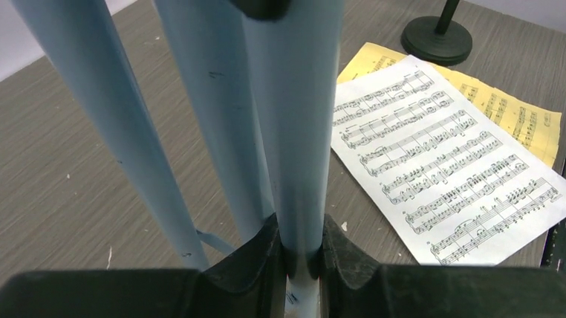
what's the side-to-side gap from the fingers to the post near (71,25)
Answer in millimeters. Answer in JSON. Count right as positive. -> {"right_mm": -41}
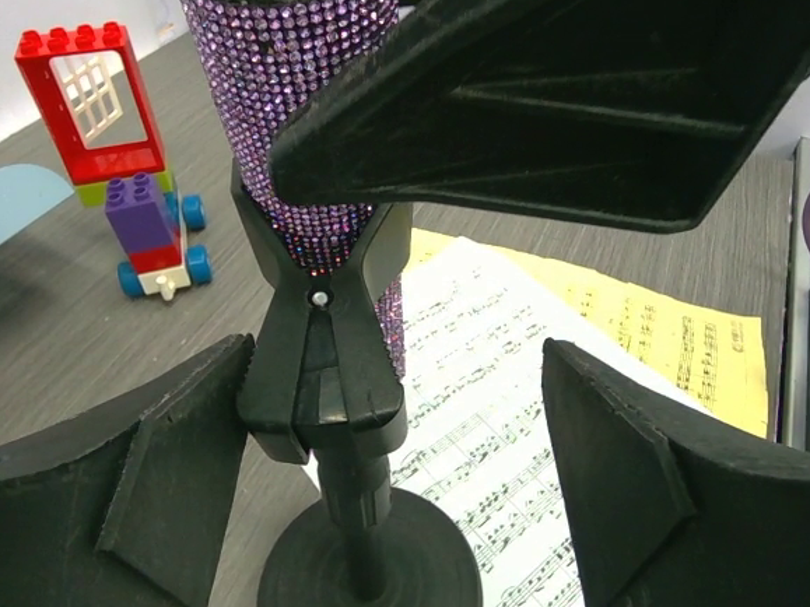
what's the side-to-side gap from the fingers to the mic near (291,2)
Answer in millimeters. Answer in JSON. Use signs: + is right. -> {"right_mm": -16}
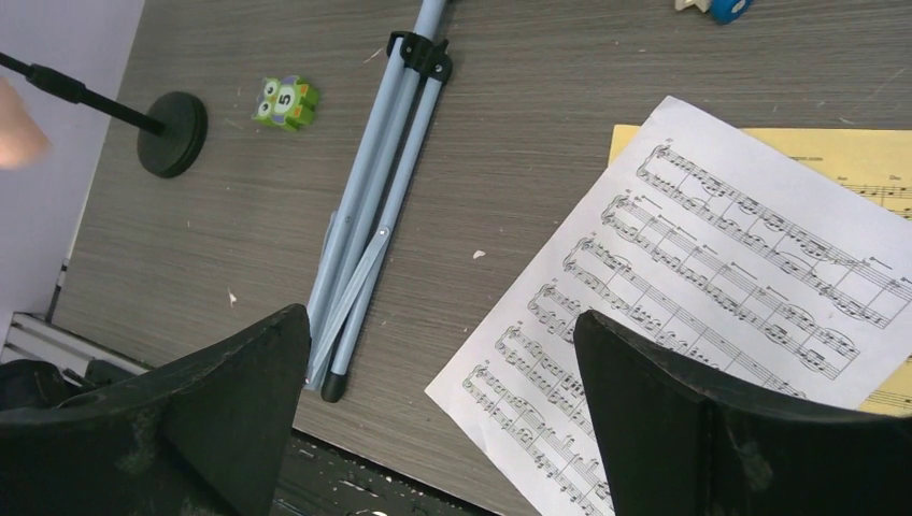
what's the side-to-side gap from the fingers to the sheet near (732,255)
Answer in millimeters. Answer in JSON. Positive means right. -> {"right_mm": 193}
